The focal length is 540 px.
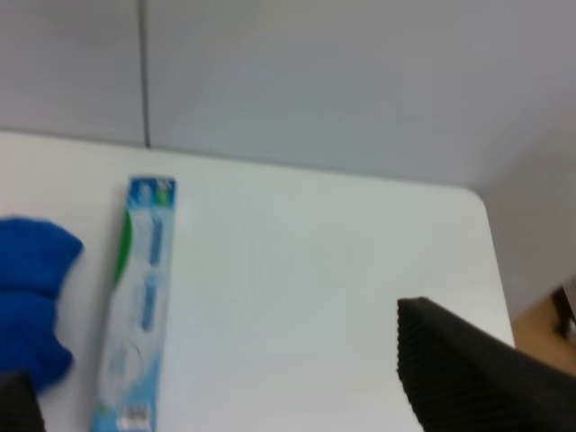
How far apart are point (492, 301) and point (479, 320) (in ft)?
0.08

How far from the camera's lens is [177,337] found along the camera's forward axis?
428 millimetres

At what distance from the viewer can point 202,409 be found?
401 mm

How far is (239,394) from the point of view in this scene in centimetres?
41.0

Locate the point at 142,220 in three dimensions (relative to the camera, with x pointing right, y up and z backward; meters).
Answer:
(-0.112, 0.000, -0.425)

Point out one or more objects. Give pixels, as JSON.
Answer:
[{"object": "toothpaste box", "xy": [139, 297]}, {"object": "towel", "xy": [31, 315]}]

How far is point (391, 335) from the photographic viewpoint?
451 mm

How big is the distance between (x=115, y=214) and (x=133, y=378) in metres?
0.17

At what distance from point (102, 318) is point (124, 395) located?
0.09m

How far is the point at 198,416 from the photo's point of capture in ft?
1.31

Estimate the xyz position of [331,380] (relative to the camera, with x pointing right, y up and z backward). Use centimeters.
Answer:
(3.6, -12.5, -42.4)

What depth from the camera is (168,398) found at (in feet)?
1.32

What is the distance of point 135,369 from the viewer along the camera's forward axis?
362 millimetres

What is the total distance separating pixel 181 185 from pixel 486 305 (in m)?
0.30

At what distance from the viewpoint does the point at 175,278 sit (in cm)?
45.6
